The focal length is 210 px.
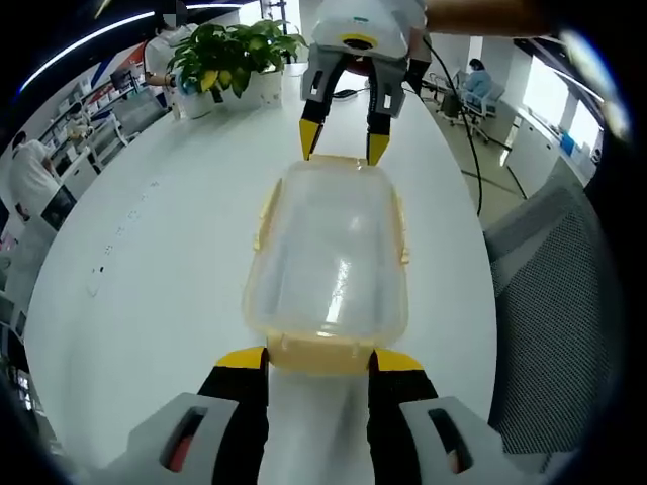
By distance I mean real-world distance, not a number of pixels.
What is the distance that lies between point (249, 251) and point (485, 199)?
2.101 m

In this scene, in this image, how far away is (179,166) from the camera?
0.372 metres

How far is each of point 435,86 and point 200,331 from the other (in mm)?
4598

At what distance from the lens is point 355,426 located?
0.447 feet

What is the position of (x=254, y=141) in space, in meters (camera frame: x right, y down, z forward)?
(-0.139, -0.225, 0.392)

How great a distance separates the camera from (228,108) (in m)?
0.525

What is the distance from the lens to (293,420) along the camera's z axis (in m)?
0.141

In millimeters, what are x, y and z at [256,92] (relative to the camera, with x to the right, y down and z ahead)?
(-183, -446, 467)

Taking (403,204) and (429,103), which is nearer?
(403,204)

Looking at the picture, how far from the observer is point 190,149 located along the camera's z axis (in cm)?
41.3

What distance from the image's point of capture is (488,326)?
17.5 cm

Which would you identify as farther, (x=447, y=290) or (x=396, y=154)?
(x=396, y=154)

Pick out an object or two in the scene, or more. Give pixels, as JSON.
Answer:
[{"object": "container", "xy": [329, 269]}]

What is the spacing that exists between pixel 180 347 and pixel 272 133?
0.428m

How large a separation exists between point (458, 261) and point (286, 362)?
228mm

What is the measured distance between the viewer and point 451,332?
179mm

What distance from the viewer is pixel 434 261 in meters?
0.227

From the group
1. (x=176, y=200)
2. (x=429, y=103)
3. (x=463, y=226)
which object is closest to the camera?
(x=463, y=226)
